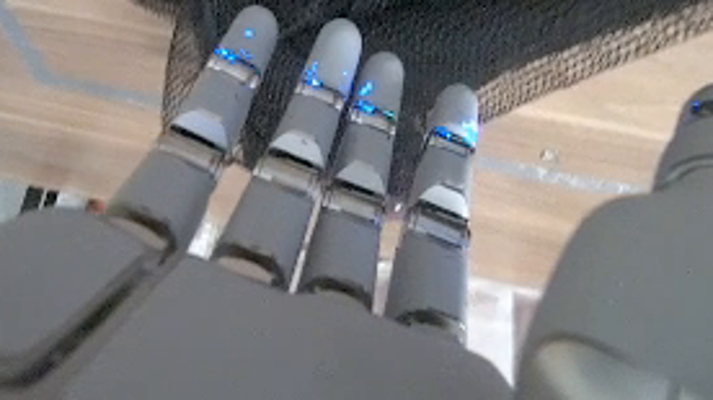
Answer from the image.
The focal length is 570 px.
Estimate the camera's range to the point at (x=86, y=29). -> approximately 41 centimeters
Would the point at (x=120, y=112) be farther from the viewpoint than the point at (x=603, y=29)? (yes/no) -> yes
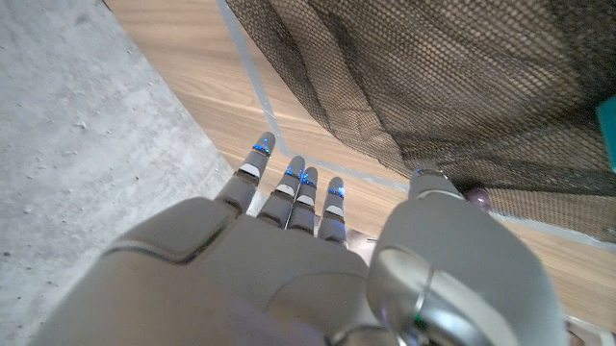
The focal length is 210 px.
Estimate the camera's range to the point at (x=234, y=169). -> approximately 60 centimeters
Would the point at (x=229, y=171) be farther from the viewpoint than the point at (x=338, y=92)? (yes/no) -> yes
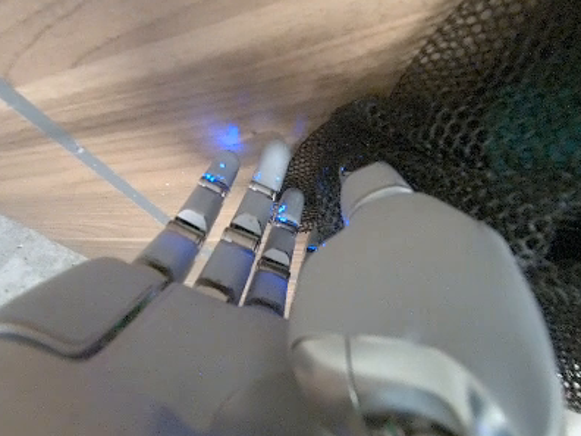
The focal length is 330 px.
Estimate the camera's range to the point at (x=16, y=173). -> approximately 26 centimeters
Would the point at (x=27, y=24) be farther from the viewpoint than the point at (x=435, y=80)? (yes/no) -> yes
